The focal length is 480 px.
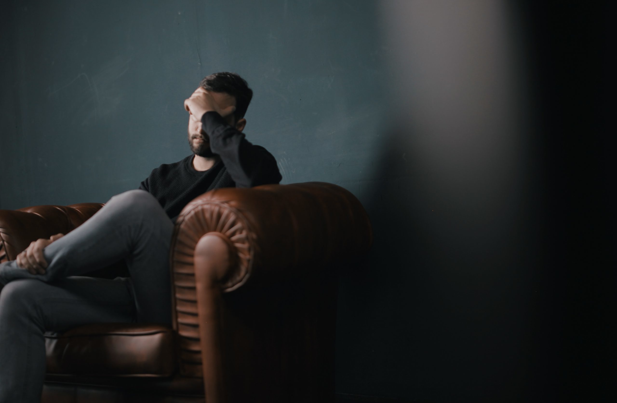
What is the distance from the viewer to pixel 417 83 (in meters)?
1.61

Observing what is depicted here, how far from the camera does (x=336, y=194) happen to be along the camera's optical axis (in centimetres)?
140

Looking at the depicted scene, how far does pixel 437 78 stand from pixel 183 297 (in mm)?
1078

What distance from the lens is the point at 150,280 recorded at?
1.15 metres

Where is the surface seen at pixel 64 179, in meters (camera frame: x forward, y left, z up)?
(2.28, 1.16, 0.11)

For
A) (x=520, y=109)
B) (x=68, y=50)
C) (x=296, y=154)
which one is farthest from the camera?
(x=68, y=50)

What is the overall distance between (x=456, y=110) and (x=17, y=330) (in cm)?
137

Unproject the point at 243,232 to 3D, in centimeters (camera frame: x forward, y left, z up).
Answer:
(97, 13, -6)

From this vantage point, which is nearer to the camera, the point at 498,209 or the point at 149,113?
the point at 498,209

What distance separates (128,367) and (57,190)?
4.98 feet

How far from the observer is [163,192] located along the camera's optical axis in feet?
5.35

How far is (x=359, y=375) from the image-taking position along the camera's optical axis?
1.69m

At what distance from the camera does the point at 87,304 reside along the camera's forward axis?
1.20 m

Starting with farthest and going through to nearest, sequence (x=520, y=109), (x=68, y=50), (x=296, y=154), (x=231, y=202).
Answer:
(x=68, y=50)
(x=296, y=154)
(x=520, y=109)
(x=231, y=202)

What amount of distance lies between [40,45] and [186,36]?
2.86 feet

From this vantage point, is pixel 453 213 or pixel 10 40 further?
pixel 10 40

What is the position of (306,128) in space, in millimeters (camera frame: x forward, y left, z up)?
(1772, 8, 272)

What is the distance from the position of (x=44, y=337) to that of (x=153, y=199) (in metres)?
0.42

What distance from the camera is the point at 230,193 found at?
1.03 meters

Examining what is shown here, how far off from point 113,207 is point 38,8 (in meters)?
1.77

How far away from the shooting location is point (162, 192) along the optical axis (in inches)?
64.2

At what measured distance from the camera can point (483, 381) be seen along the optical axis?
1.54m

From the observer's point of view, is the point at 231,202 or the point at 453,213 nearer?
the point at 231,202
